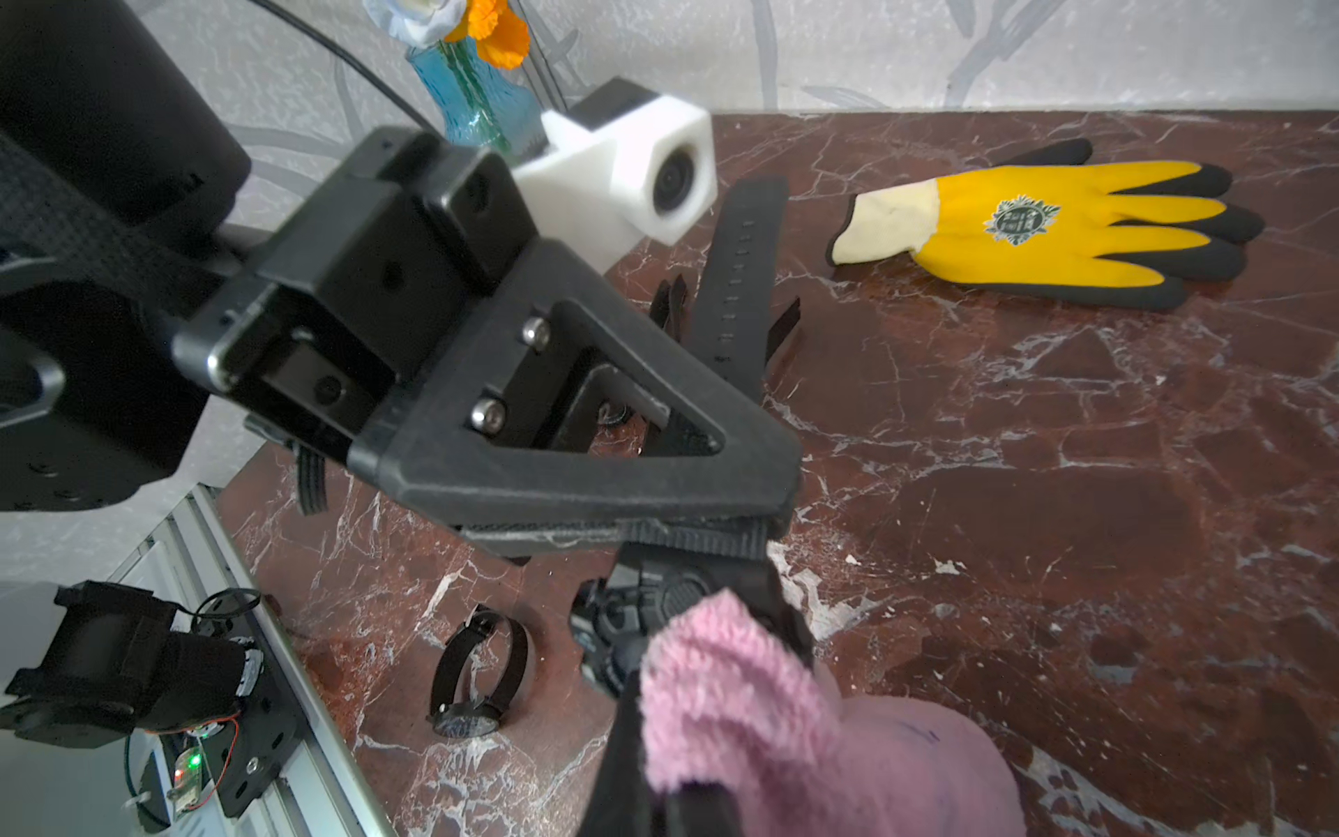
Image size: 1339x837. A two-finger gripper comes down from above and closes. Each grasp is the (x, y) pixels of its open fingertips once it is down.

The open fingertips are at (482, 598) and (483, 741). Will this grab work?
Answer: Yes

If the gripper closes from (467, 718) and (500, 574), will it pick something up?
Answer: No

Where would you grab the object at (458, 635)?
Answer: [[459, 754], [504, 600]]

